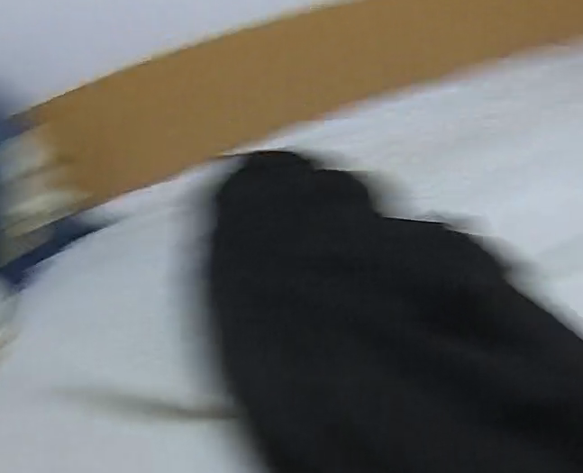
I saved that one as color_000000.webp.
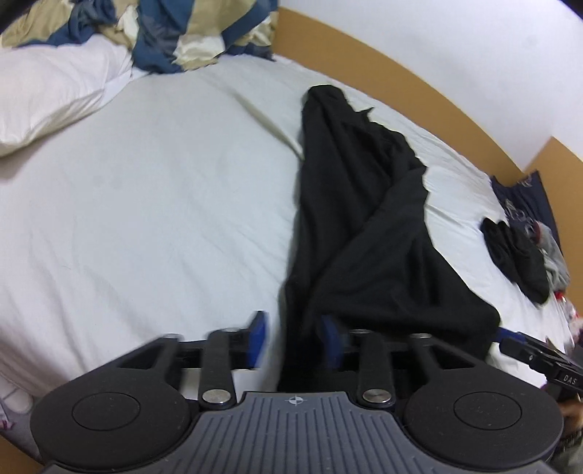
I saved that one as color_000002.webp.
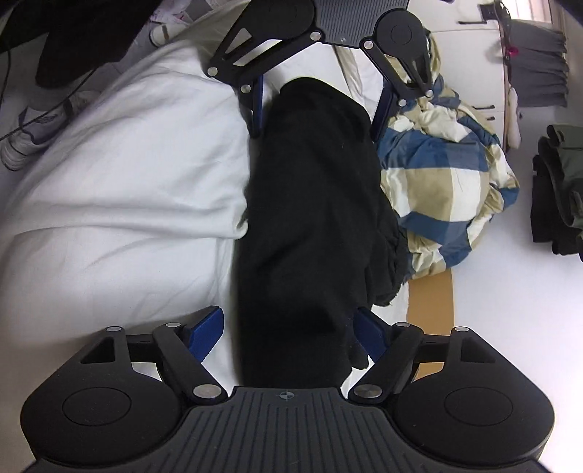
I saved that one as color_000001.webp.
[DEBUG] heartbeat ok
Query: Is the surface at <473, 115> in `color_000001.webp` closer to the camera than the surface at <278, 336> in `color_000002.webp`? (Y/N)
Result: N
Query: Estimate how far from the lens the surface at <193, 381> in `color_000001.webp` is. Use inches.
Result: 2.5 inches
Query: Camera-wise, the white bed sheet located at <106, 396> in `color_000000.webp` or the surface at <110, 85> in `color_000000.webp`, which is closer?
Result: the white bed sheet located at <106, 396> in `color_000000.webp`
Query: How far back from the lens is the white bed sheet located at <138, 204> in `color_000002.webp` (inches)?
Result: 8.4 inches
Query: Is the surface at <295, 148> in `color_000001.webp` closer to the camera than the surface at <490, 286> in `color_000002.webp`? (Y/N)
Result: Y
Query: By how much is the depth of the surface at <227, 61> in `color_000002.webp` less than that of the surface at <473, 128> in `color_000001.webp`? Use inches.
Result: 7.5 inches
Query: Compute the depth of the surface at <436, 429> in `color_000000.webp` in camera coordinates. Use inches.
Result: 13.9 inches
